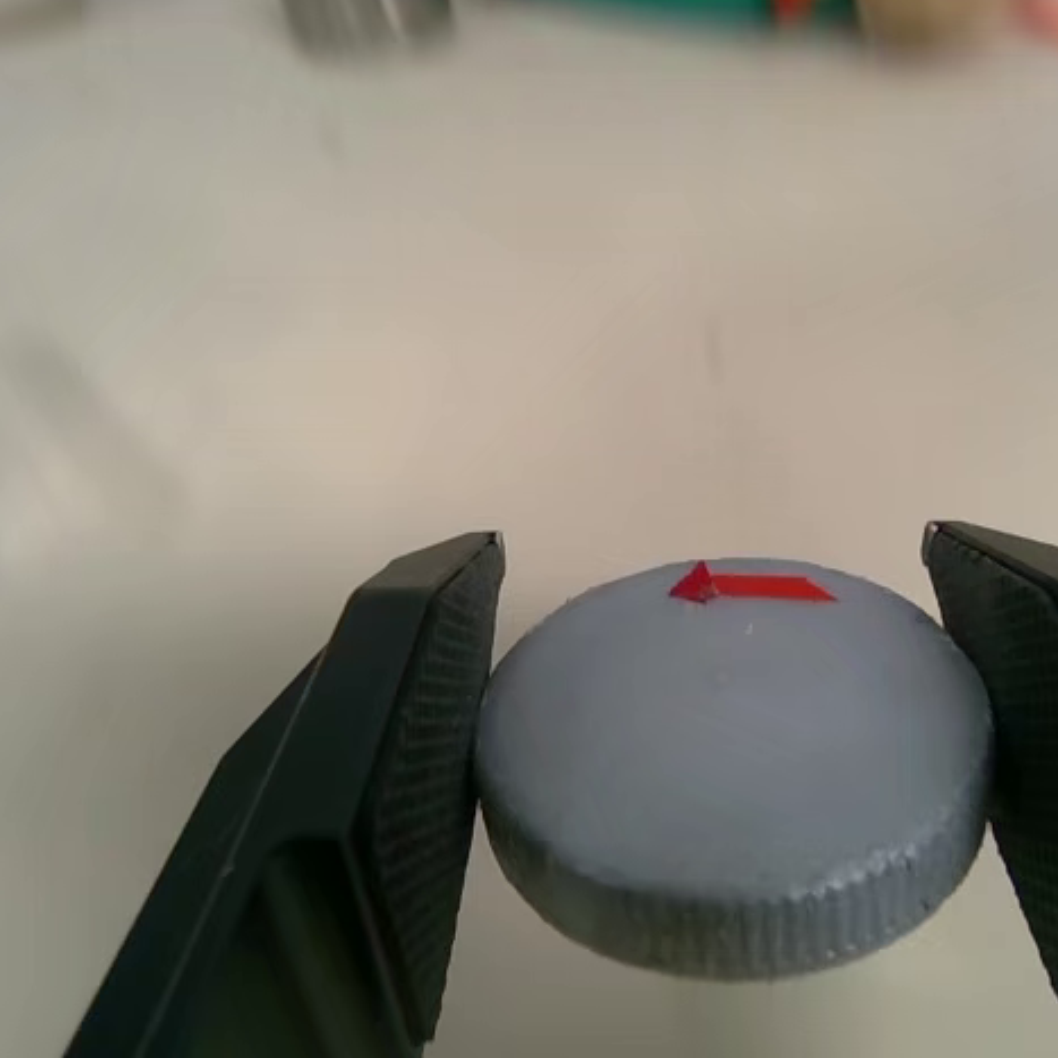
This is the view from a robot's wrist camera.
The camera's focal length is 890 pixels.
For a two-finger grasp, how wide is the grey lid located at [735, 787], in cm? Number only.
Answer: 4.3
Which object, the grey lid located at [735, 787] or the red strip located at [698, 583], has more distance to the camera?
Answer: red strip
